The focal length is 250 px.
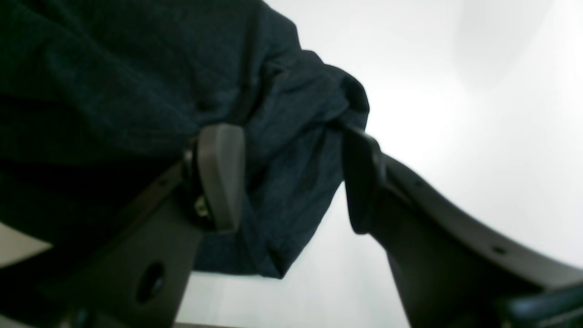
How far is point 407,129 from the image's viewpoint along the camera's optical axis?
0.207 m

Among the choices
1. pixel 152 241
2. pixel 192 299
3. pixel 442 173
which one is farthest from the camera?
pixel 442 173

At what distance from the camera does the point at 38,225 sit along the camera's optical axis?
130mm

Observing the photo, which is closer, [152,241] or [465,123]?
[152,241]

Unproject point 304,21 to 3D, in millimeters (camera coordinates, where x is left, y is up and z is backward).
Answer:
(-9, 99, -174)

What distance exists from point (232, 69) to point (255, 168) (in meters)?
0.064

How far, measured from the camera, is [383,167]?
0.270ft

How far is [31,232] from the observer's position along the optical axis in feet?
0.428

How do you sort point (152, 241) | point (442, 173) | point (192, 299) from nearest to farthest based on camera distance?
point (152, 241) → point (192, 299) → point (442, 173)

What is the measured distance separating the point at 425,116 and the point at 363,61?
7.3 cm

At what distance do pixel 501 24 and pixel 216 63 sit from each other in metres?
0.266

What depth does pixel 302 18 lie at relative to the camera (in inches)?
6.81

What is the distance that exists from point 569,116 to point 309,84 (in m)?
0.324

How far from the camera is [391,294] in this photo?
220 millimetres

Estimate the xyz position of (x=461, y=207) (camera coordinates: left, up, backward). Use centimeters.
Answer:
(-15.9, -4.0, -23.3)

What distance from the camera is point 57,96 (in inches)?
4.74

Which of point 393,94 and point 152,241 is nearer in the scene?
point 152,241

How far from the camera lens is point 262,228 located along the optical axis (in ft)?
0.552

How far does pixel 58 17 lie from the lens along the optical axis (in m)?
0.127

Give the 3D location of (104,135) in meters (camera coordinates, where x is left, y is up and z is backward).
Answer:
(0.097, 0.015, -0.127)

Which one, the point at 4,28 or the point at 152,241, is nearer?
the point at 152,241

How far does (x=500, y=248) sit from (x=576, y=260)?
0.413 meters
